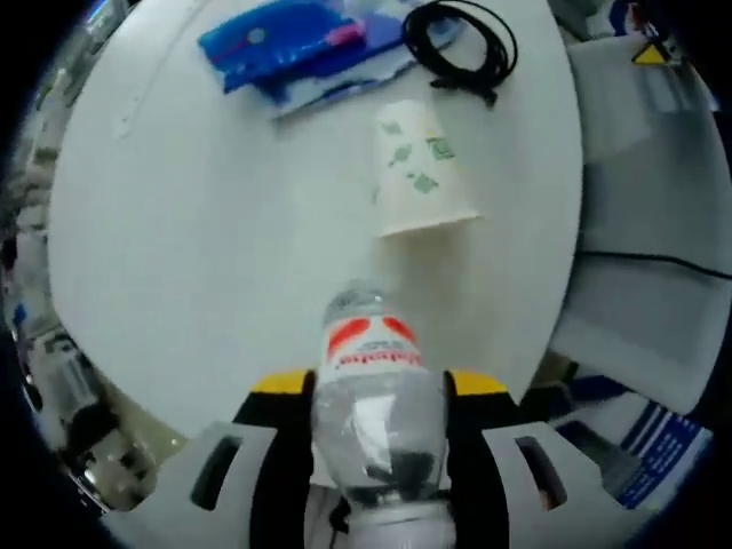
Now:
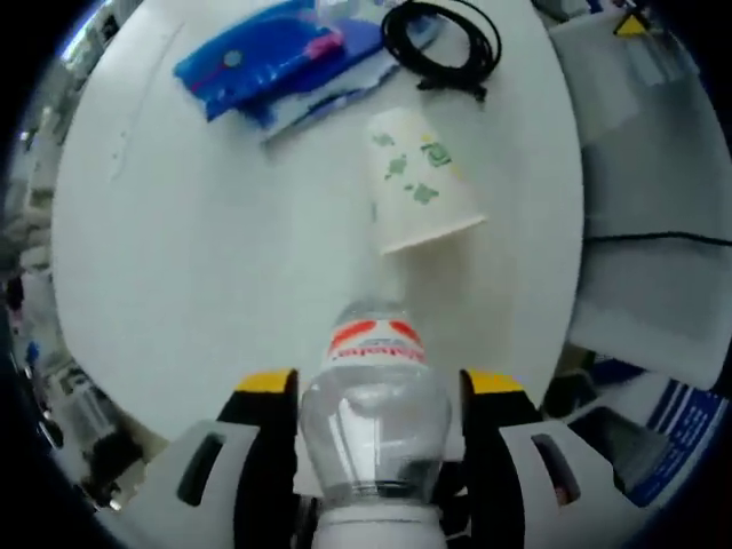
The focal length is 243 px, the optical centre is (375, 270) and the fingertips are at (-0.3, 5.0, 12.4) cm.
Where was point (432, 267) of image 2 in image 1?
[426, 257]
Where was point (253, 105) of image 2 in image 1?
[270, 83]
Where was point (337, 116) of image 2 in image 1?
[351, 102]
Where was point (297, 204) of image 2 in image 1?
[303, 181]
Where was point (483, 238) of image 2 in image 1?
[478, 234]
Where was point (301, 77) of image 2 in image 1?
[320, 61]
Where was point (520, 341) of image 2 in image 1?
[505, 341]
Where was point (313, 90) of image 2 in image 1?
[331, 76]
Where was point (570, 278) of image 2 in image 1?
[558, 286]
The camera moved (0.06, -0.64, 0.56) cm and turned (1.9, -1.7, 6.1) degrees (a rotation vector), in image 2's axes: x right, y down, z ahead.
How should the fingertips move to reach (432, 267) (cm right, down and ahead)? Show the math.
In image 1: (426, 257)
Lens distortion: small
Corrected for the turn = (426, 257) rotated by (-1.9, 1.7, -6.1) degrees = (432, 259)
Parallax in y = 259 − 267 = -8 px, too small to triangulate
Depth ≈ 18.7 cm
Right of the camera = (x − centre x) × depth ÷ focal length = (432 − 375) × 18.7 ÷ 243 = 4.4 cm
Down from the camera = (y − centre y) × depth ÷ focal length = (267 − 270) × 18.7 ÷ 243 = -0.2 cm
Offset = (right, down, depth) − fingertips = (4.4, -0.2, 18.7) − (-0.3, 5.0, 12.4) = (4.7, -5.2, 6.3) cm
Between the fingers? no
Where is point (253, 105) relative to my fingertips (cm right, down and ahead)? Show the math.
In image 1: (270, 83)
Lens distortion: too large to triangulate
Depth ≈ 14.3 cm
Right of the camera ≈ -9.8 cm
Down from the camera ≈ -13.1 cm
Offset = (right, down, depth) − fingertips = (-9.8, -13.1, 14.3) − (-0.3, 5.0, 12.4) = (-9.5, -18.1, 1.9) cm
Between the fingers? no
